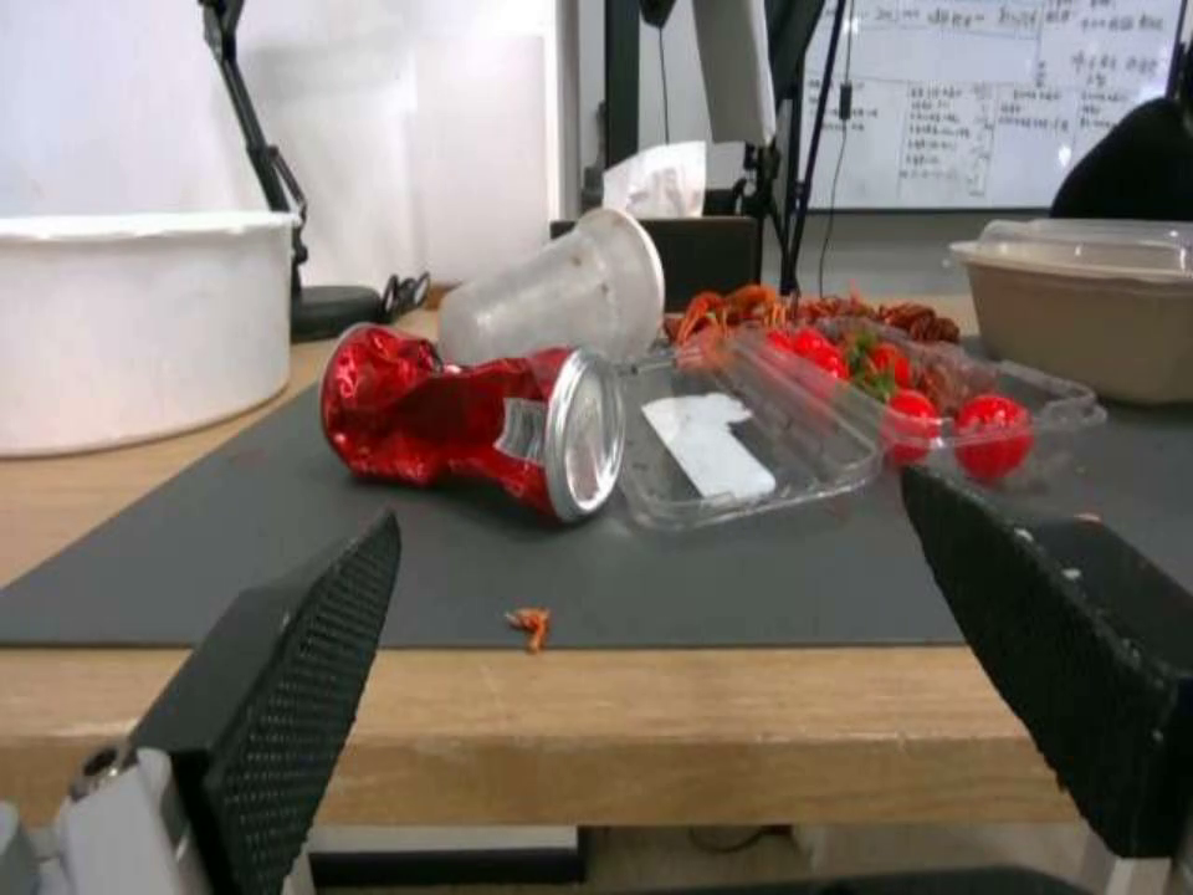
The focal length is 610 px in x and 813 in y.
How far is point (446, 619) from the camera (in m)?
0.193
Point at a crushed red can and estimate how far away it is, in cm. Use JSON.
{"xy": [532, 424], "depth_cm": 23.8}
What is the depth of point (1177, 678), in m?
0.063
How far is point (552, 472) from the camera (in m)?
0.229
